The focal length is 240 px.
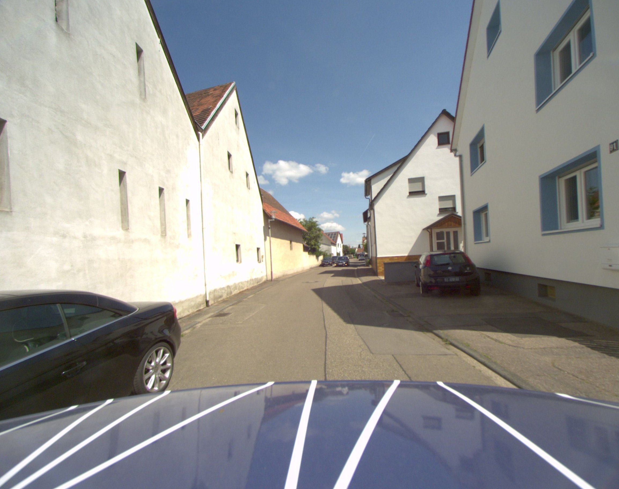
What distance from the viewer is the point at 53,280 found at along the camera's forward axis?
3.81m

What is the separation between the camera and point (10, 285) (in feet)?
10.9

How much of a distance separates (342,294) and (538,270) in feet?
20.3

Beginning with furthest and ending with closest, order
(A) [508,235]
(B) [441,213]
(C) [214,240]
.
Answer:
(B) [441,213] → (C) [214,240] → (A) [508,235]

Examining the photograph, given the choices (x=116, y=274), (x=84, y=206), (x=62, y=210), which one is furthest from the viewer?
(x=116, y=274)

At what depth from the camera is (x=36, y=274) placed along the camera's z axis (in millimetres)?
3618

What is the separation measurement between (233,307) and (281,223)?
43.5 feet

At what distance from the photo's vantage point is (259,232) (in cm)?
1626

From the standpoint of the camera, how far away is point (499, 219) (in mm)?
7729

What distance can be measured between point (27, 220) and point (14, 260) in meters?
0.59

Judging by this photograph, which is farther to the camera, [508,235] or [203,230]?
[203,230]

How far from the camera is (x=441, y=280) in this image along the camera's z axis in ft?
23.7

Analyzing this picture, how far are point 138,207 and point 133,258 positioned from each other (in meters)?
1.18

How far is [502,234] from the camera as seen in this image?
757cm

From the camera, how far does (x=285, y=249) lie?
22040 mm

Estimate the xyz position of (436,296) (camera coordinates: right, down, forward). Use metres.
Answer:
(4.28, 1.75, 8.03)

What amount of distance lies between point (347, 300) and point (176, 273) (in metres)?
5.56

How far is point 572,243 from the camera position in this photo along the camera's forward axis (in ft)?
15.3

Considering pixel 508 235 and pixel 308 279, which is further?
pixel 308 279

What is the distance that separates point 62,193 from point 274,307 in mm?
5871

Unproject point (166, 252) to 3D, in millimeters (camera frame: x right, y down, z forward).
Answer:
(-3787, 216, 6567)

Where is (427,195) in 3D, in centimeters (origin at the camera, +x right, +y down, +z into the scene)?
(758, -312, 1575)

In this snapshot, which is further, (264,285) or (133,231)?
(264,285)
